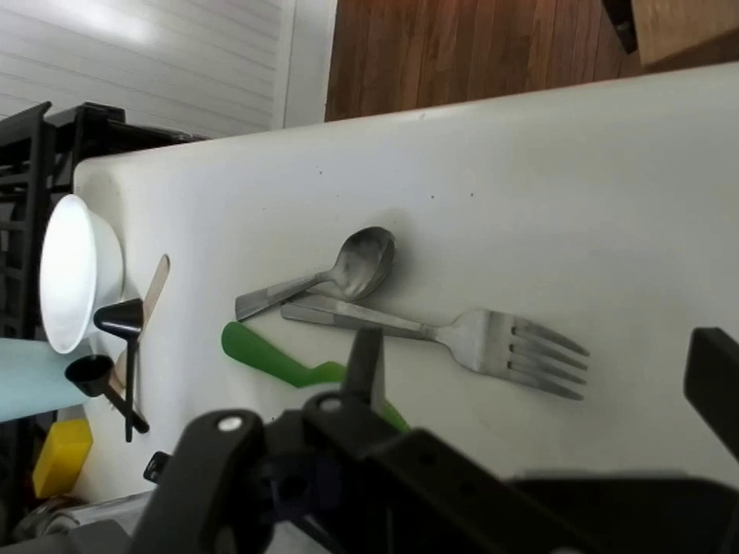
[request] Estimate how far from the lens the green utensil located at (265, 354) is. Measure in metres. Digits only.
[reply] 0.336
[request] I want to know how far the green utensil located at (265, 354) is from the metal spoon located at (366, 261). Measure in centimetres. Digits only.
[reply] 10.8
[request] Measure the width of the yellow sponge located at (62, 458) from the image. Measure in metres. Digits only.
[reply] 0.038
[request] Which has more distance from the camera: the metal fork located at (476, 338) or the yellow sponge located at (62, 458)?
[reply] yellow sponge
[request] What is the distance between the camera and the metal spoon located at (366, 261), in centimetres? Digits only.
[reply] 27.0
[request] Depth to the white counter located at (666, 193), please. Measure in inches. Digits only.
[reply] 7.4
